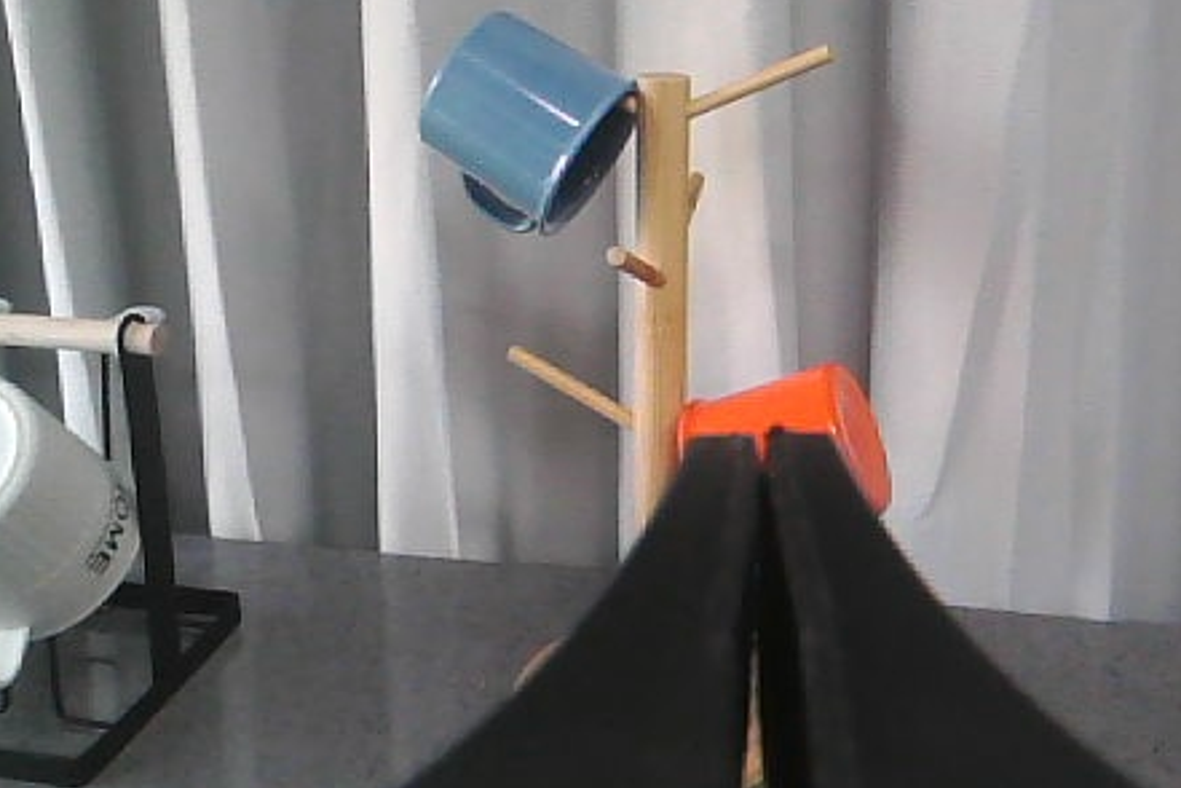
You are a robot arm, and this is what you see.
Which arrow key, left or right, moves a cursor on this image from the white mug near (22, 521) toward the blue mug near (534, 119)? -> right
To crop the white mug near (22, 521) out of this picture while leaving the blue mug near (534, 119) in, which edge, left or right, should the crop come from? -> left
